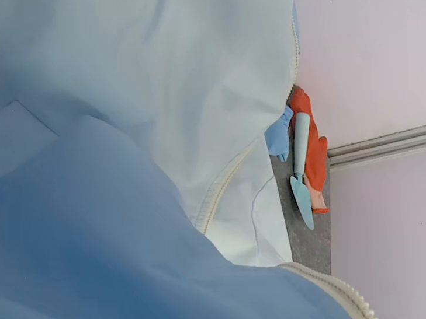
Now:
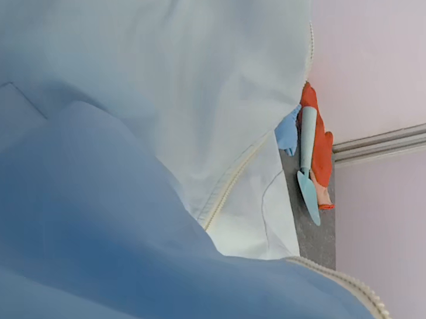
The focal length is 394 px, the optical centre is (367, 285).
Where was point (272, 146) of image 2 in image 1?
[261, 153]
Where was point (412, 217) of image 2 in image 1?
[407, 219]
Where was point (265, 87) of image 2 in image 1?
[248, 97]
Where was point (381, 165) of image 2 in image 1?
[376, 169]
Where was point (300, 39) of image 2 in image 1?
[283, 50]
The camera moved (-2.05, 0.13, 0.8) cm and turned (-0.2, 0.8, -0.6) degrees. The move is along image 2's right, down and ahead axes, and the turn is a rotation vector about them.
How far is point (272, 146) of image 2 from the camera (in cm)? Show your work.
Match in image 1: (261, 153)
Lens distortion: small, but non-square pixels can throw off triangulation
Depth ≈ 52.1 cm
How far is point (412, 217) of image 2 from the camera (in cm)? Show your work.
Match in image 1: (407, 219)
Lens distortion: small
Without the rotation = (407, 219) rotated by (0.2, -0.8, 0.6) degrees = (402, 218)
Shift in x = 402 − 412 = -10 px
Pixels from centre = 402 − 367 = 35 px
Depth = (focal length × move right − pixels from centre × move ahead) / shift = (394 × (-2.05) − 35 × 0.8) / (-10) = (-807.7 − 28) / (-10) = -835.7 / (-10) = 83.6 cm
